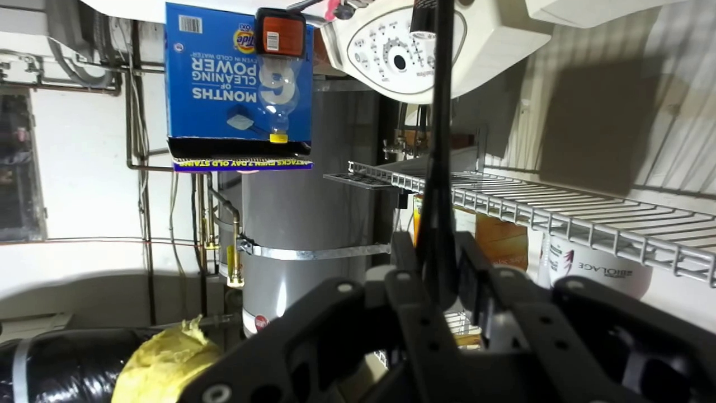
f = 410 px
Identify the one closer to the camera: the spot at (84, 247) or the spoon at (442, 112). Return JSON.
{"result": "spoon at (442, 112)"}
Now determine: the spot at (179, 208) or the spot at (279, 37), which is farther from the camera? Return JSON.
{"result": "spot at (179, 208)"}
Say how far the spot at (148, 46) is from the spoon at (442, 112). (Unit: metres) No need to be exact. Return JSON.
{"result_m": 1.9}
